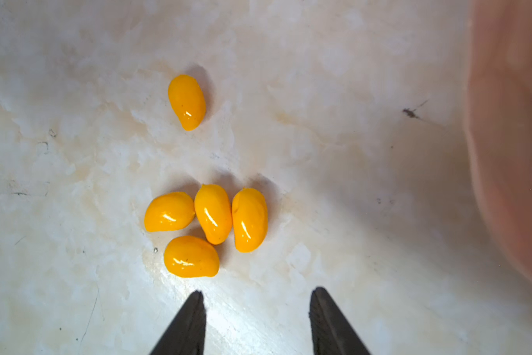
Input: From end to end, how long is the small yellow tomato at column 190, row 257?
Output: 38 mm.
